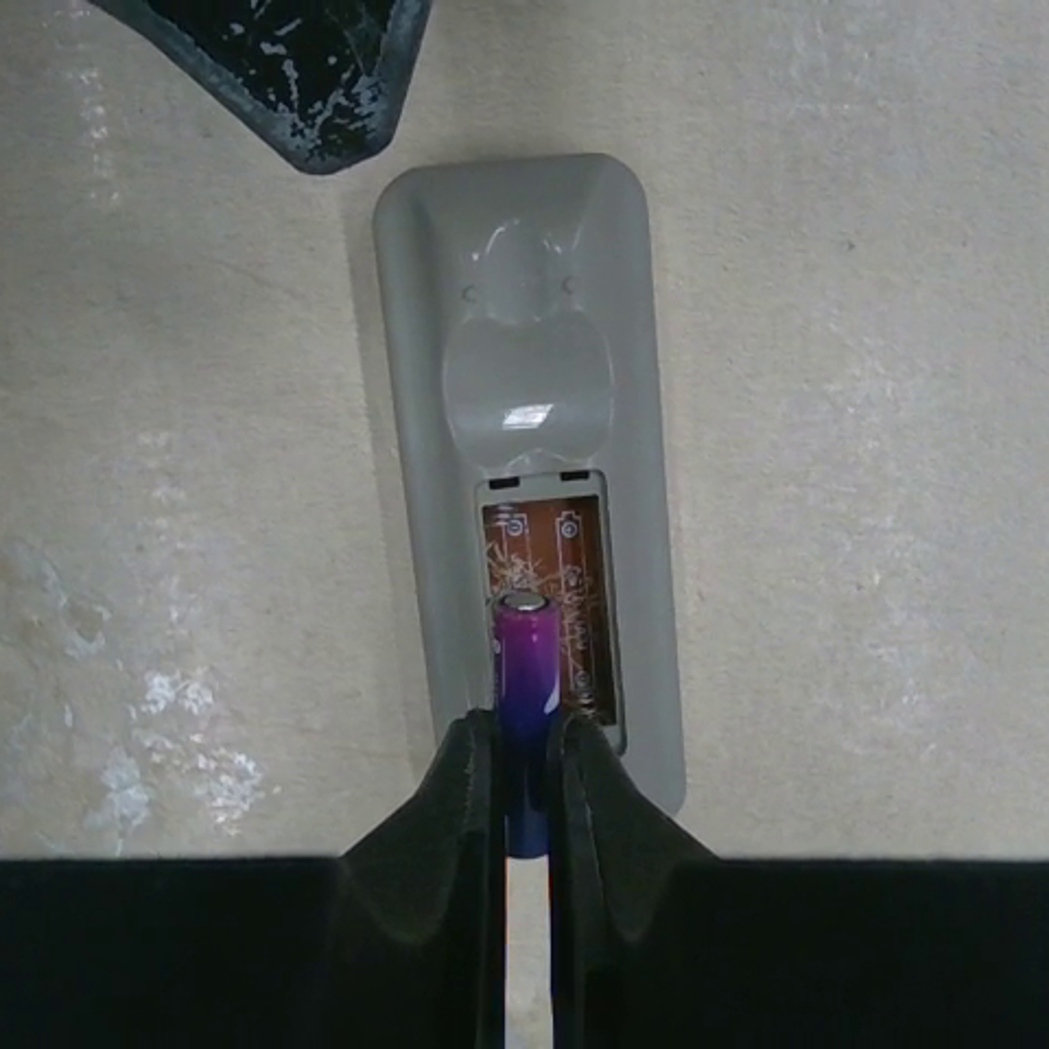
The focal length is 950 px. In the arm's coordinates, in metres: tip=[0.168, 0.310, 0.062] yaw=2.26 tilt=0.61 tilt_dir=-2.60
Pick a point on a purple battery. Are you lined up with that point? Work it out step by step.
Purple battery: at (523, 610)
Spot straight below the gripper: (517, 644)
Gap right in the image ≈ -0.002 m
Gap up in the image ≈ 0.017 m
Image right, in the arm's axes = (cos(yaw), sin(yaw)) = (cos(2.26), sin(2.26)) = (-0.636, 0.772)
Image up, in the arm's axes = (-sin(yaw), cos(yaw)) = (-0.772, -0.636)
Move = gap right * image right + gap up * image up = -0.002 * (-0.636, 0.772) + 0.017 * (-0.772, -0.636) = (-0.012, -0.012) m
Goal = tip + move = (0.168, 0.310) + (-0.012, -0.012) = (0.156, 0.298) m
Length of the move = sqrt((-0.012)^2 + (-0.012)^2) = 0.017 m
Lined up (within 0.02 m)? 0.017 < 0.02, so yes
